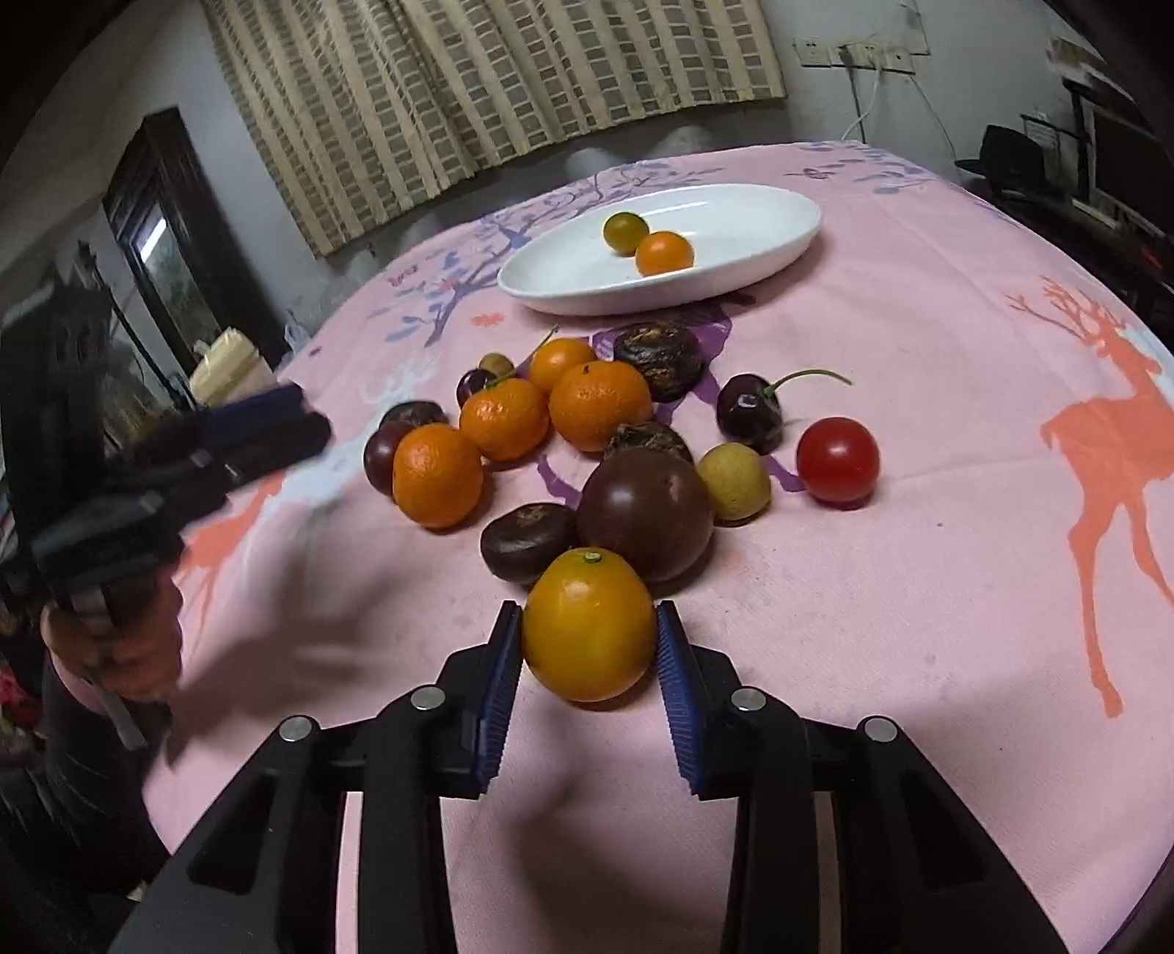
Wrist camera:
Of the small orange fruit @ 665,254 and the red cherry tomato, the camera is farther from the small orange fruit.
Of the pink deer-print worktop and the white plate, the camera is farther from the white plate.
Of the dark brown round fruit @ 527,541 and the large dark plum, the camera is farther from the dark brown round fruit.
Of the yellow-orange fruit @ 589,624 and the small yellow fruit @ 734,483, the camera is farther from the small yellow fruit.
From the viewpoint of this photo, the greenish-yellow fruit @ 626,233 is 321 millimetres away.
